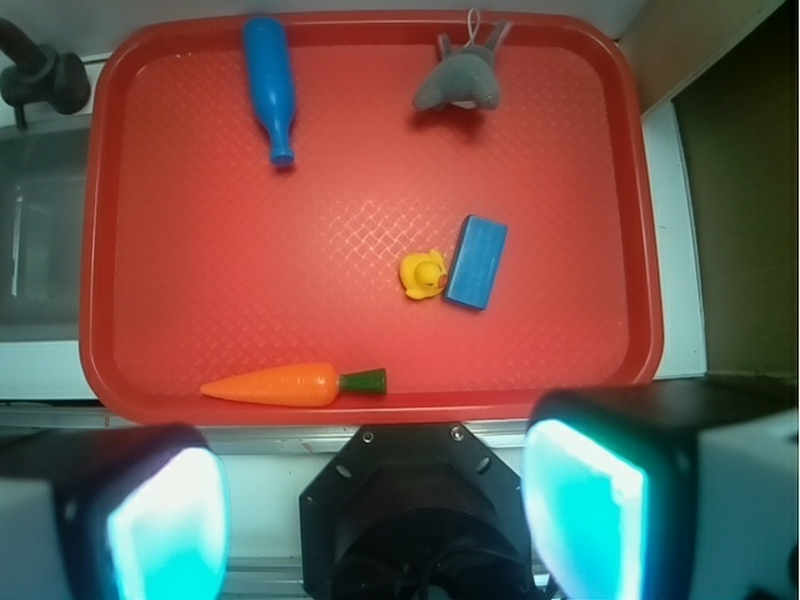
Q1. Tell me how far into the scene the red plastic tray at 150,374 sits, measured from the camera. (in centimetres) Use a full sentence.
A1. From the viewpoint of this photo, the red plastic tray at 150,374 is 29.3 cm away.

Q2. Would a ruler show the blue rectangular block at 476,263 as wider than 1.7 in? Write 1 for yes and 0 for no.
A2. 0

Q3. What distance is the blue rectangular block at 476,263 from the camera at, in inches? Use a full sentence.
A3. Seen from the camera, the blue rectangular block at 476,263 lies at a depth of 11.2 in.

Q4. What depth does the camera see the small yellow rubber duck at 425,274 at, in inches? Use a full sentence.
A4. The small yellow rubber duck at 425,274 lies at roughly 10.9 in from the camera.

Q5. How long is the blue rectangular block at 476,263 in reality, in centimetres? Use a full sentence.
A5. The length of the blue rectangular block at 476,263 is about 6.3 cm.

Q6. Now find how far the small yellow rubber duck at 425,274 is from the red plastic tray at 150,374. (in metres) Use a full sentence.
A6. The estimated distance from the small yellow rubber duck at 425,274 to the red plastic tray at 150,374 is 0.210 m.

